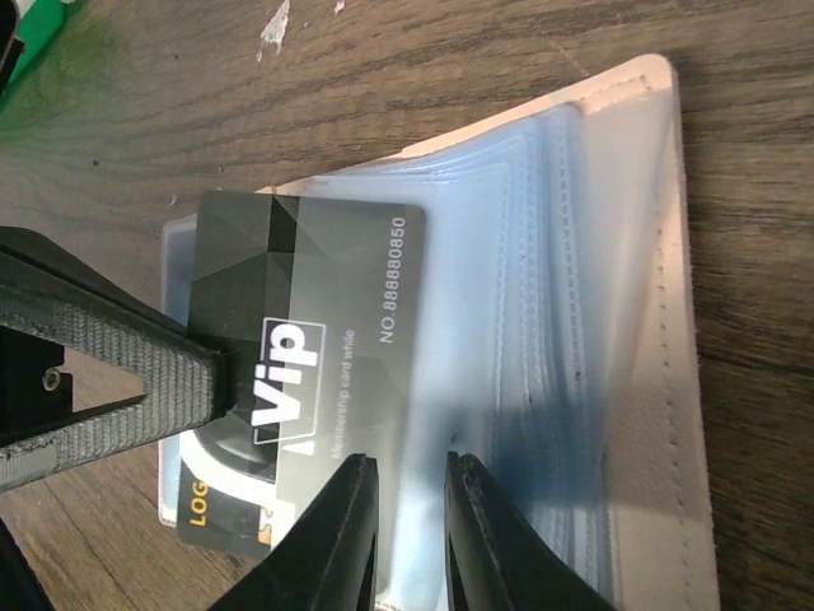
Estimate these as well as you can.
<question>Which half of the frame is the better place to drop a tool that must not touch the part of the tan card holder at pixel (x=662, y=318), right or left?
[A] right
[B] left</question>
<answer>[B] left</answer>
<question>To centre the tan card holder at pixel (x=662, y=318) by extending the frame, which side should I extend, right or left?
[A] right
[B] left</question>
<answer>[A] right</answer>
